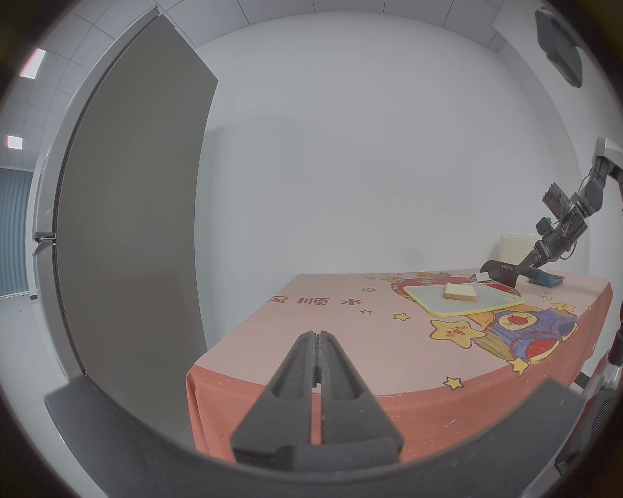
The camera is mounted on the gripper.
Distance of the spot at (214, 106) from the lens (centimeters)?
63.6 centimeters

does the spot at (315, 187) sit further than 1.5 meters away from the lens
no

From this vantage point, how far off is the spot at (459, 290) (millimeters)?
319 millimeters

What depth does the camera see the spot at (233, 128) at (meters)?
0.629 meters

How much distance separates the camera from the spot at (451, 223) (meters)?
0.573 meters

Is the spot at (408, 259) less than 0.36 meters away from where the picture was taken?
no

